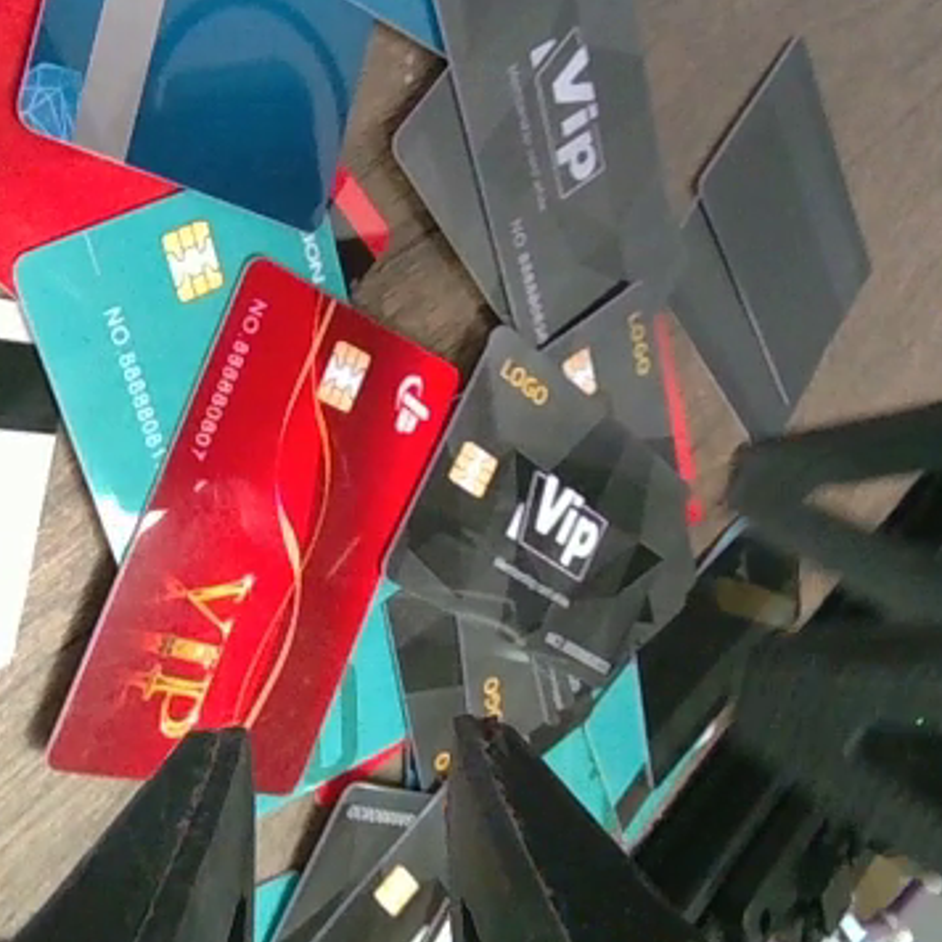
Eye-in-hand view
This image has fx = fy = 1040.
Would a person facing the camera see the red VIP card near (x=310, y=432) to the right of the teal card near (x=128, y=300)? no
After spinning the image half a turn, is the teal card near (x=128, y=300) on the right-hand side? yes
